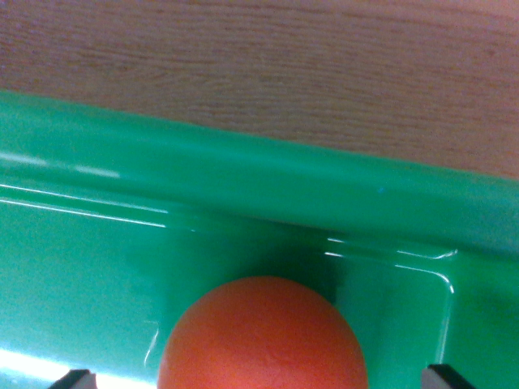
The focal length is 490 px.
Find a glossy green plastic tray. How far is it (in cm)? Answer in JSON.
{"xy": [243, 174], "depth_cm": 7.9}
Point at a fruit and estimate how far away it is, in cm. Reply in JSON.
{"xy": [261, 336], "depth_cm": 15.0}
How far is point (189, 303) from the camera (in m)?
0.206
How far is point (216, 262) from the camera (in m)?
0.206
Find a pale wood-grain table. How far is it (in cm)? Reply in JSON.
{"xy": [268, 66], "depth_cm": 20.6}
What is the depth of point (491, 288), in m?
0.189
